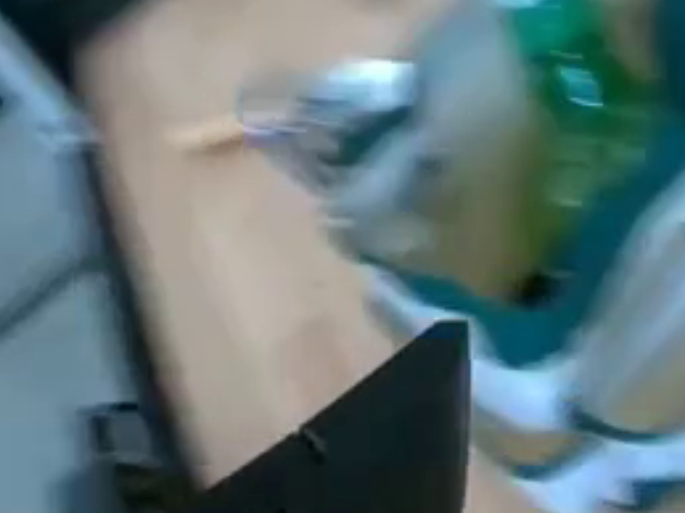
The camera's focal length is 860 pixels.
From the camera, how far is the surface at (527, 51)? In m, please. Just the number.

0.272

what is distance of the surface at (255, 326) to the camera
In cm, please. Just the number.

47.9

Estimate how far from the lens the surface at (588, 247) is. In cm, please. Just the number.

24.4

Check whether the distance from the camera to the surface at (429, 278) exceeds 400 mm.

no

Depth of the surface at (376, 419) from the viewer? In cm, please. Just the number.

7.8

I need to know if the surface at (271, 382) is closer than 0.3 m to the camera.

no

